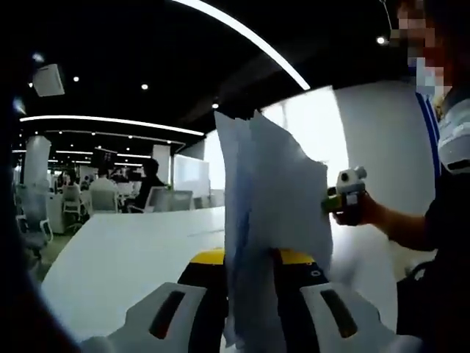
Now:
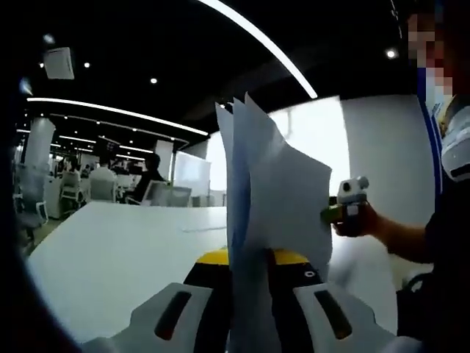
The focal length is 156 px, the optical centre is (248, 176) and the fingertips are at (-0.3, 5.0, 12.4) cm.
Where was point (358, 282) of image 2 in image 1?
[360, 274]
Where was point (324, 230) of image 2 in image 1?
[324, 222]
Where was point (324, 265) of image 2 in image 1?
[327, 258]
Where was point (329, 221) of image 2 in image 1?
[328, 212]
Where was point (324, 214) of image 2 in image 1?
[325, 204]
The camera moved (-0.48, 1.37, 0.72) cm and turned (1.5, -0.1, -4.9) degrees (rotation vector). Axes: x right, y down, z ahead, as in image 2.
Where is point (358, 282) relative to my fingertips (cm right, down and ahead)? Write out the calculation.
Match in image 1: (360, 274)
Lens distortion: too large to triangulate
Estimated depth ≈ 17.2 cm
Right of the camera ≈ 19.2 cm
Down from the camera ≈ 18.6 cm
Offset = (right, down, depth) − fingertips = (19.2, 18.6, 17.2) − (-0.3, 5.0, 12.4) = (19.5, 13.6, 4.8) cm
Would the fingertips close on that exact spot? no
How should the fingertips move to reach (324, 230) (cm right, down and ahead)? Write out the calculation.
Match in image 1: (324, 222)
Lens distortion: too large to triangulate
Estimated depth ≈ 26.9 cm
Right of the camera ≈ 14.9 cm
Down from the camera ≈ 10.6 cm
Offset = (right, down, depth) − fingertips = (14.9, 10.6, 26.9) − (-0.3, 5.0, 12.4) = (15.2, 5.6, 14.5) cm
Would the fingertips close on that exact spot? no
